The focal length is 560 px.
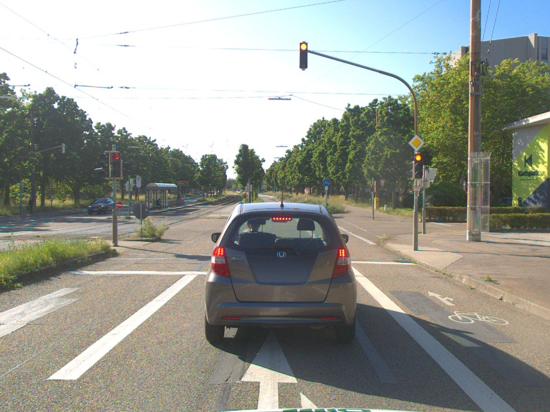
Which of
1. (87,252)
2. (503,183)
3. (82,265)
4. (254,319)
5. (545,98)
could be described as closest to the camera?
(254,319)

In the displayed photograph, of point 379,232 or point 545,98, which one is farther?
point 545,98

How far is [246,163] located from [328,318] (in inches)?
2010

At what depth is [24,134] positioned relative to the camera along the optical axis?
2269 inches

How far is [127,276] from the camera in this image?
11505 millimetres

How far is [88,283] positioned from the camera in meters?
10.8

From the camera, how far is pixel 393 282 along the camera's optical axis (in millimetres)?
11126

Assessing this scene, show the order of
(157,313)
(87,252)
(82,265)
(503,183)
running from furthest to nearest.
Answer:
(503,183), (87,252), (82,265), (157,313)

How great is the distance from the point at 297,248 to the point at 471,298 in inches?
151

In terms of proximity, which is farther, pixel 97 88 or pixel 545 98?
pixel 545 98

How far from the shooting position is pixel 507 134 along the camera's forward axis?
5793cm

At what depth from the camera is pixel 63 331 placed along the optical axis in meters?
6.73

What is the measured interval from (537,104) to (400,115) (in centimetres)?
1313

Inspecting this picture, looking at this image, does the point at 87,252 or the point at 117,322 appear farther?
the point at 87,252

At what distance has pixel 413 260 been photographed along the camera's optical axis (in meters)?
16.0

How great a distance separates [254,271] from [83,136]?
79.6 metres

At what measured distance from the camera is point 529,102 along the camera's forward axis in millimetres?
49795

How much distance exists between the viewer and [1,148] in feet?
178

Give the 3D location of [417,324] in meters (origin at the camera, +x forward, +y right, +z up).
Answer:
(7.23, 1.87, -1.48)

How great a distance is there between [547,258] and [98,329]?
12.6 m

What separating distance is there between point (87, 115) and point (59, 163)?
601 inches

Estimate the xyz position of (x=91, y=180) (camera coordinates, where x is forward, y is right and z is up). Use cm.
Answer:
(7899, -2577, 344)

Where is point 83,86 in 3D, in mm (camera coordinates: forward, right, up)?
(21347, -7268, 4318)
